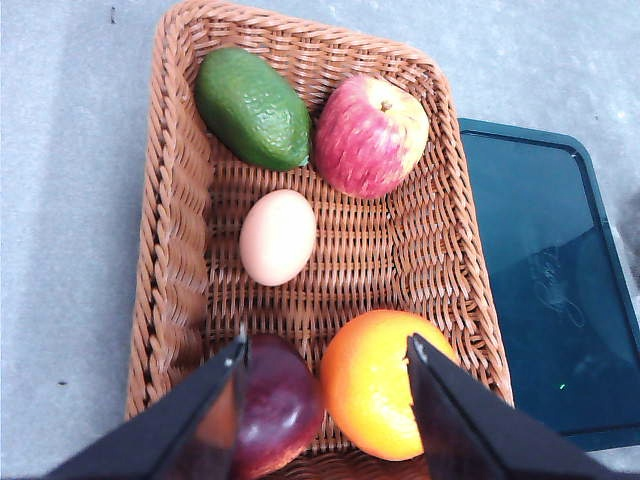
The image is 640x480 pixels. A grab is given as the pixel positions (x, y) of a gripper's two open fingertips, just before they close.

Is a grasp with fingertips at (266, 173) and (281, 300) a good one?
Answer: No

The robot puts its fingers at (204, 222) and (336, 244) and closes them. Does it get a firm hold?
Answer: Yes

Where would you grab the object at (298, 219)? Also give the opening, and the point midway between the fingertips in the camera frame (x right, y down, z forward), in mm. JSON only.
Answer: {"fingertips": [[219, 236], [321, 253]], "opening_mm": 65, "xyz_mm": [-38, 4, 285]}

